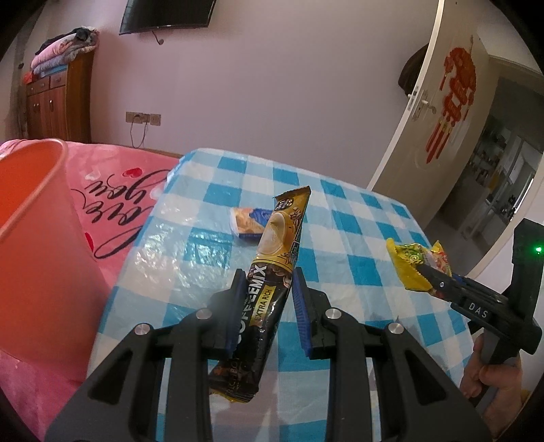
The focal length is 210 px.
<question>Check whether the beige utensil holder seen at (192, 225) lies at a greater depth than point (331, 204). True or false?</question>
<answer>Beige utensil holder not visible.</answer>
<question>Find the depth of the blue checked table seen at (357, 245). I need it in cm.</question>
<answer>32.9cm.</answer>
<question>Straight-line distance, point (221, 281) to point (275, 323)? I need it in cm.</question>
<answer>12.8cm.</answer>
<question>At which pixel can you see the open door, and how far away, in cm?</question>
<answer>(428, 119), 83.0cm</answer>
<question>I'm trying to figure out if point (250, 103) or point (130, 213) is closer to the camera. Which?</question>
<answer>Point (130, 213).</answer>
